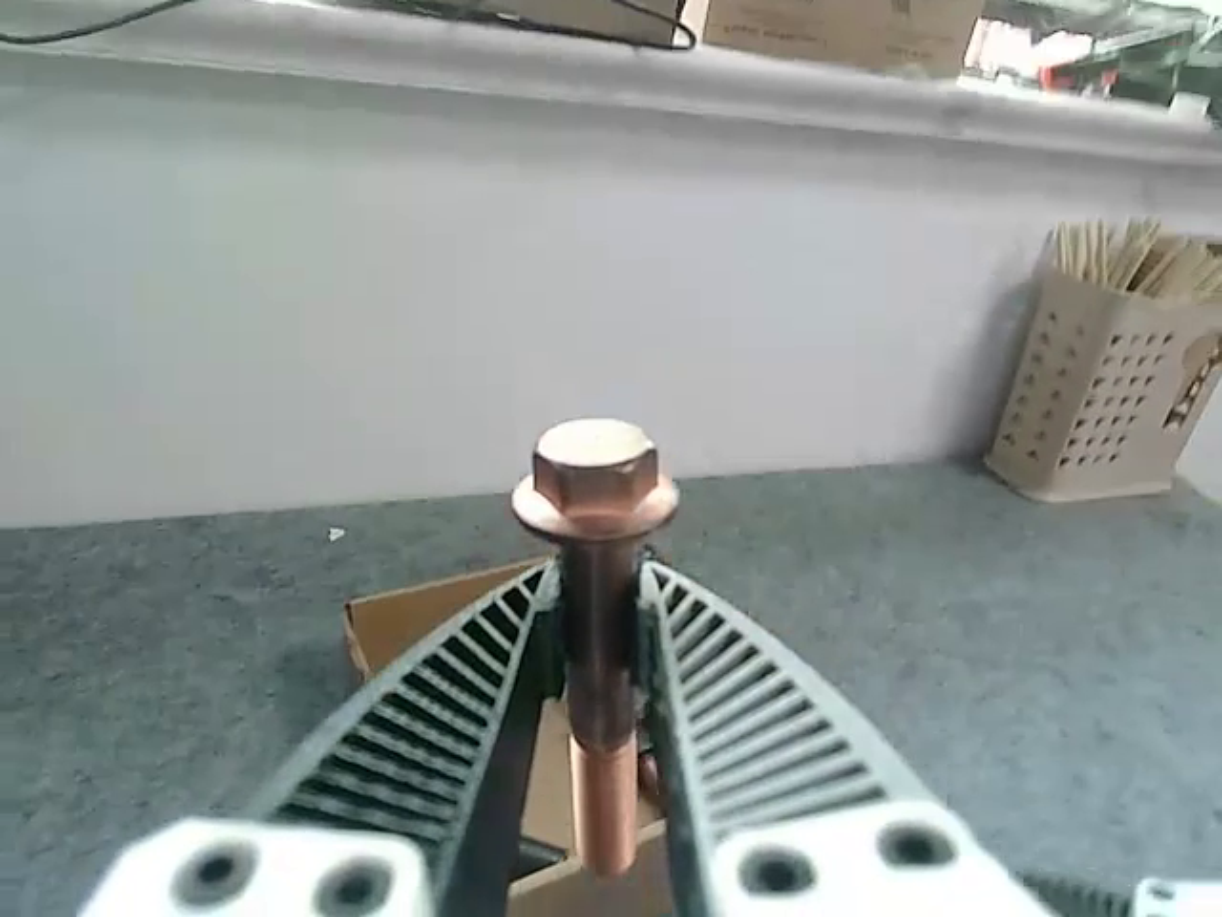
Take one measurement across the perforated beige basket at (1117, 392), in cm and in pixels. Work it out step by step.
Real size ~ 15.7 cm
Opposite edges: (1076, 499), (1143, 296)
Size in the image = sqrt((1143 - 1076)**2 + (499 - 296)**2) = 214 px
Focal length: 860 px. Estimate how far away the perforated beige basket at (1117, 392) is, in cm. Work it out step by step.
Depth = focal length * real size / size in the image = 860 * 15.7 / 214 = 63.1 cm
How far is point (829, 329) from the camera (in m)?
0.59
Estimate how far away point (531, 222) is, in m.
0.48
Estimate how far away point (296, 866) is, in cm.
7.3
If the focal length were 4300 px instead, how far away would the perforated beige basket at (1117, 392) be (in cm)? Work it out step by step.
Depth = focal length * real size / size in the image = 4300 * 15.7 / 214 = 315.5 cm
